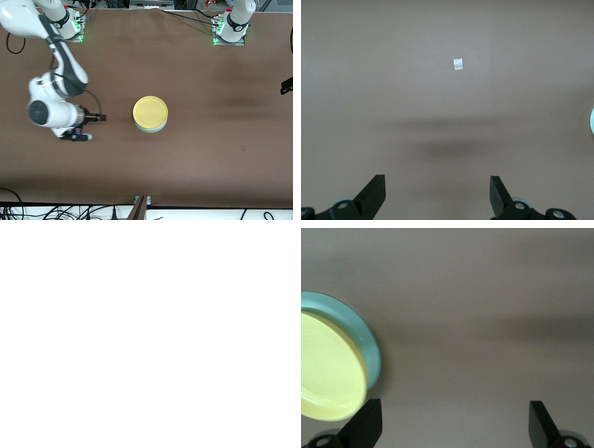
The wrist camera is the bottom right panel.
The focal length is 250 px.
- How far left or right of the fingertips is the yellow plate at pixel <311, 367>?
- 9.1 in to the left.
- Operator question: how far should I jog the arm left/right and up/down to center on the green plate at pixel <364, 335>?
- 5.6 in to the left; 0.4 in up.
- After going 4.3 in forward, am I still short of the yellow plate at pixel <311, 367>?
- Yep.
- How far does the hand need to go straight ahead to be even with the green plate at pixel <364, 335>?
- 7.5 in.
